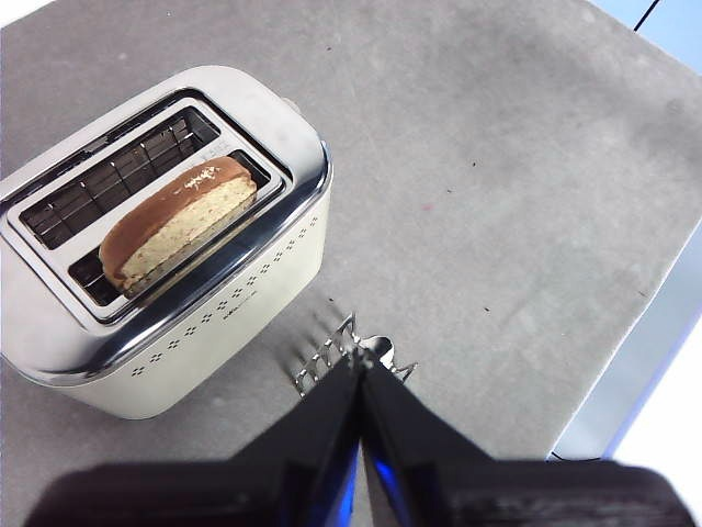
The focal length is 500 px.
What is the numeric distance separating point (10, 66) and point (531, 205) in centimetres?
63.6

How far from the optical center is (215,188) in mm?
292

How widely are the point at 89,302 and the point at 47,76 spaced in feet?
1.379

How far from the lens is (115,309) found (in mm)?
309

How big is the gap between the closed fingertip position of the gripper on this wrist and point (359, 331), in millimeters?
375

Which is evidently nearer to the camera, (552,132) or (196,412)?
(196,412)

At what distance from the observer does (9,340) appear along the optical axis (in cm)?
29.5

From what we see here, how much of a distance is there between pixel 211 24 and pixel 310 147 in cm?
39.0

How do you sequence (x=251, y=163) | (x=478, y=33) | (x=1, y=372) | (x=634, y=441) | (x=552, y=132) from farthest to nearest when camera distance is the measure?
(x=478, y=33)
(x=552, y=132)
(x=634, y=441)
(x=1, y=372)
(x=251, y=163)

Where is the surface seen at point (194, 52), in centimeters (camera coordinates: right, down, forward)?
(-20.7, -26.7, 63.1)

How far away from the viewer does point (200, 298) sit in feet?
1.056

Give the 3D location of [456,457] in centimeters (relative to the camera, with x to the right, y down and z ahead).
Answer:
(1.5, 3.1, 7.9)

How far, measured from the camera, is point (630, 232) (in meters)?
0.586

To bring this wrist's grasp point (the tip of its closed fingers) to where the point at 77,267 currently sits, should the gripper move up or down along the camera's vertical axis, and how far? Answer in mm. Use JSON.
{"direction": "up", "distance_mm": 25}

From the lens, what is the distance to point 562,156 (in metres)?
0.624

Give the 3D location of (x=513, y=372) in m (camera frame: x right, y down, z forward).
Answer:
(0.156, 0.110, 0.504)

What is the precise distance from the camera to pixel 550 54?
69.8cm

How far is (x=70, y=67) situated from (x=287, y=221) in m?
0.434

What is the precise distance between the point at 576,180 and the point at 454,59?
0.759 feet

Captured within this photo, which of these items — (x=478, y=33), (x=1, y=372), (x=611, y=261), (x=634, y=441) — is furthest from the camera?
(x=478, y=33)

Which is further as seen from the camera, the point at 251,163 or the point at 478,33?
the point at 478,33

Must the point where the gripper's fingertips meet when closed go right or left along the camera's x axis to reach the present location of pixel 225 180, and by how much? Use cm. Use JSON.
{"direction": "left", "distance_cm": 8.0}

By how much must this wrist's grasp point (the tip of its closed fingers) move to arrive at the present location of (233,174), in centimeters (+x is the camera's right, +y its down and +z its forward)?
(-7.6, -8.1, 16.9)

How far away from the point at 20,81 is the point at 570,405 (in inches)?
27.69

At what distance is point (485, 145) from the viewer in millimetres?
621

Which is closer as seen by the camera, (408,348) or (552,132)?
(408,348)

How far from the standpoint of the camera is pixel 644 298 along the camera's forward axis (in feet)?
1.815
